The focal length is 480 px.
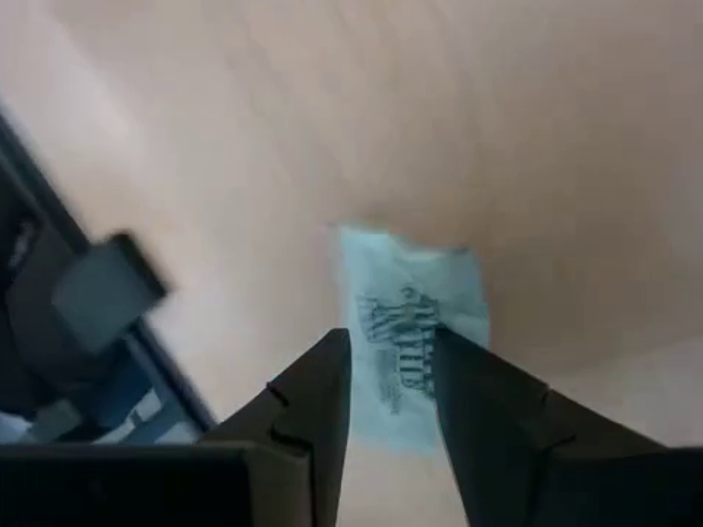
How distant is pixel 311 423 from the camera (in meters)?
0.063

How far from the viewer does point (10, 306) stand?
0.495 meters

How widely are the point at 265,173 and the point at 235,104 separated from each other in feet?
0.058

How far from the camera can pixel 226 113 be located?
0.115 metres

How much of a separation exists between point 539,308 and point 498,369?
0.078 feet

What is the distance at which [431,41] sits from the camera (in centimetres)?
8.8

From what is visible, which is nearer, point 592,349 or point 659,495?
point 659,495

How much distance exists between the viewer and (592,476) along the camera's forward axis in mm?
49

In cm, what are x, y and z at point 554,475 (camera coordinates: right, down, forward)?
(2.4, 2.5, 5.6)

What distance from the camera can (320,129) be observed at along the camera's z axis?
0.106 m

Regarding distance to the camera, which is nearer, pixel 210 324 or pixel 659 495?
pixel 659 495

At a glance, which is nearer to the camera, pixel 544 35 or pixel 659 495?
pixel 659 495

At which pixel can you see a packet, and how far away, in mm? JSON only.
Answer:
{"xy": [407, 293], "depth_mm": 108}

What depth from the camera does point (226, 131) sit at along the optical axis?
117mm

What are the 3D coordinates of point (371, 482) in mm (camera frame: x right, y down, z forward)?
(6, 67, 145)

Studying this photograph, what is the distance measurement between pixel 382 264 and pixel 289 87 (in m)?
0.045

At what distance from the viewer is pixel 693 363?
0.089m

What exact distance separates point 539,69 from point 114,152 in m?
0.118
